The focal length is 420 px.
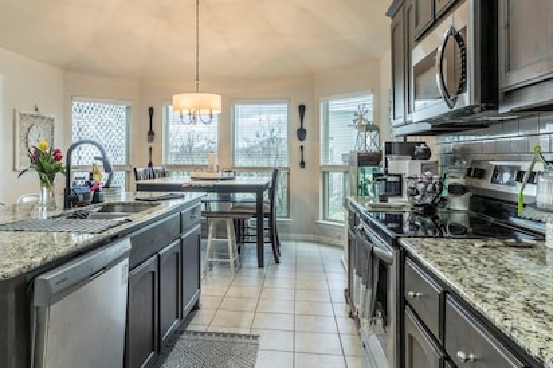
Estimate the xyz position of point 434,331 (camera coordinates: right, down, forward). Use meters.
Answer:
(0.44, 0.41, 1.28)

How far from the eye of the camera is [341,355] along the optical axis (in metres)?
2.63

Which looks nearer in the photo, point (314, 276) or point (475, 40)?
point (475, 40)

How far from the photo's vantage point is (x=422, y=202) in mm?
2263

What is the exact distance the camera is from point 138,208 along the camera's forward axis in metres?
2.47

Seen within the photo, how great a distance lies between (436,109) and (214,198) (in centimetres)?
395

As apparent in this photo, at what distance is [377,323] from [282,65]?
414cm

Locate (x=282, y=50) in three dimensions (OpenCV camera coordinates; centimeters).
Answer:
(6, -167, 519)

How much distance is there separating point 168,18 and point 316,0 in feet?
5.64

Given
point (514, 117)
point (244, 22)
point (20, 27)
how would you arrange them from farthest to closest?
point (244, 22) → point (20, 27) → point (514, 117)

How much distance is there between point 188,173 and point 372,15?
11.2 ft

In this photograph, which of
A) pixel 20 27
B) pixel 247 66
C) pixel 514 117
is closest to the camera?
pixel 514 117

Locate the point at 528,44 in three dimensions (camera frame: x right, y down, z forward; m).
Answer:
(0.70, -0.39, 1.24)

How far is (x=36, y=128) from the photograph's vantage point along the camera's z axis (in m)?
4.57

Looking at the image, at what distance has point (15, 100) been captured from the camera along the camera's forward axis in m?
4.24

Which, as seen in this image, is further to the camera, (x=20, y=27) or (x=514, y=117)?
(x=20, y=27)

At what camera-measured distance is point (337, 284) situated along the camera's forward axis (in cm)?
403

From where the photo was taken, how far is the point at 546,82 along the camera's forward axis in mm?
1171

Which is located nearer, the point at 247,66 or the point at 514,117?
the point at 514,117

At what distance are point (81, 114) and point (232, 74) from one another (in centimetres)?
212

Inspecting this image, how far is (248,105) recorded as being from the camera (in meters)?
5.91

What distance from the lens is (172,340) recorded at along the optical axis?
107 inches

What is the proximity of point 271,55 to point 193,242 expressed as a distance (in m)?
3.15
